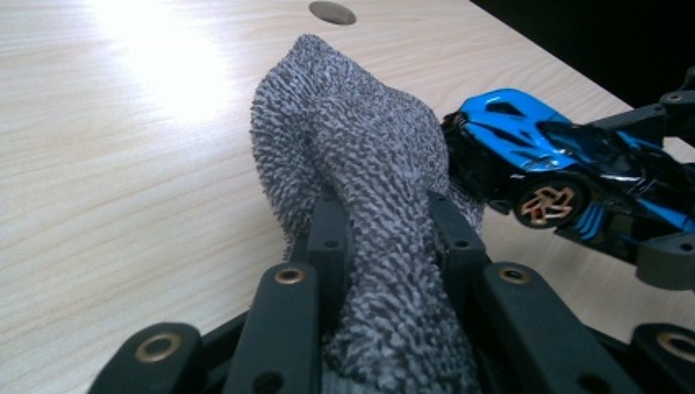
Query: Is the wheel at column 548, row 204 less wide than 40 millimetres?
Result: yes
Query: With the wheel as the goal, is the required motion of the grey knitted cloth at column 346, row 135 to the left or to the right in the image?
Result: right
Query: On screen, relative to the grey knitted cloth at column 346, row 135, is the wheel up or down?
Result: down
